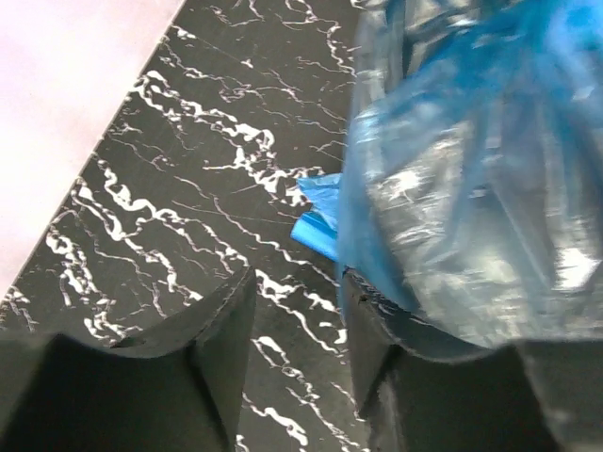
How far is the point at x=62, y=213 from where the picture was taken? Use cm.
48.4
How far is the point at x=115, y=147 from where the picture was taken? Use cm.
47.4
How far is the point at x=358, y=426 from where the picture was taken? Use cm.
9.6
